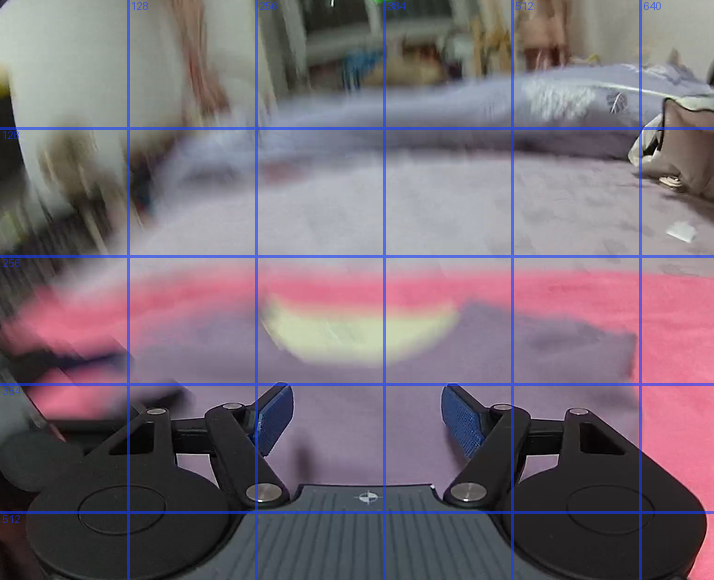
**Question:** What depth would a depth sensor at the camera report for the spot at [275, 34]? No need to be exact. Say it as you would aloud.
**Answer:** Eighty inches.

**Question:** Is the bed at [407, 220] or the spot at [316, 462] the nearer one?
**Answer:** The spot at [316, 462].

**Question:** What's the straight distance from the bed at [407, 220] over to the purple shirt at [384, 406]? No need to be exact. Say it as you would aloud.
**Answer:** Thirteen inches.

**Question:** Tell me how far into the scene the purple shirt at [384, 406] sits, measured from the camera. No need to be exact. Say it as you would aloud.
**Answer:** Seven inches.

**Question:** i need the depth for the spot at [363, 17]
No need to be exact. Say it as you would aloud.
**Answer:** Eighty-eight inches.

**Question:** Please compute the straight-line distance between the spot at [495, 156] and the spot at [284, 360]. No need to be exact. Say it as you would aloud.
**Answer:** Twenty-eight inches.

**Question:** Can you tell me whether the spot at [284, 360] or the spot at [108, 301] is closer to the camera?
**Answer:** The spot at [284, 360].

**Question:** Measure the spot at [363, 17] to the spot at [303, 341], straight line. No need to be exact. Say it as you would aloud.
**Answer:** One hundred twenty inches.

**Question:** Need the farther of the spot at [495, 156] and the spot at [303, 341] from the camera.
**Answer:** The spot at [495, 156].

